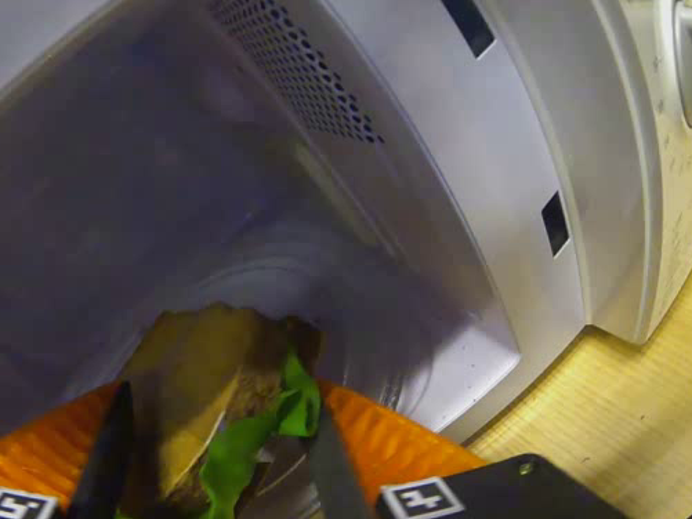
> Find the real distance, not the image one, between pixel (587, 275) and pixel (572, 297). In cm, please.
My estimate is 1 cm.
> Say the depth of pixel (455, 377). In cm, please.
It's 16 cm away.
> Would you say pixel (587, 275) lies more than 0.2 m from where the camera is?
no
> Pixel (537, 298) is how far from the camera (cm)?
Maybe 14 cm.
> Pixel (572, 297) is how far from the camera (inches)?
It's about 6 in away.
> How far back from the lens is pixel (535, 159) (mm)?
It's about 111 mm away.
